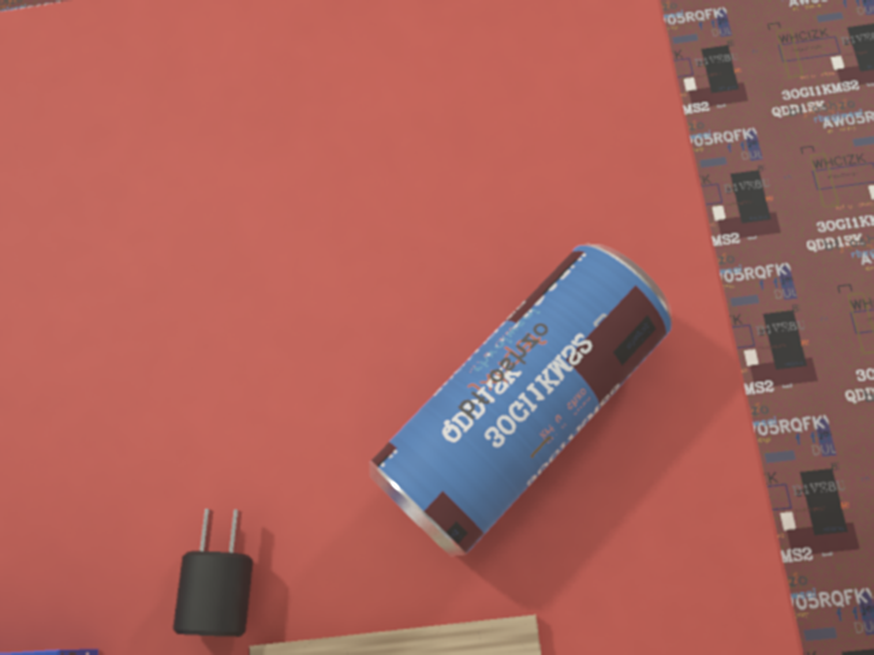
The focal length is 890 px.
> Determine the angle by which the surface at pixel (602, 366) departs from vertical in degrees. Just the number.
44
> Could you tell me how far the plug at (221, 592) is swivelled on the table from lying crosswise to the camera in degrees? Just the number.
88
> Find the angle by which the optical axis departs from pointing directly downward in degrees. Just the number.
20
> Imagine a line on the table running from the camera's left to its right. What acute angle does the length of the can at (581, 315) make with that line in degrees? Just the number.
46
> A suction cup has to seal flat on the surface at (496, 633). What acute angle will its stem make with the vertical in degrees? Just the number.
0
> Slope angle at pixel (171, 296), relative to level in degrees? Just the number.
0
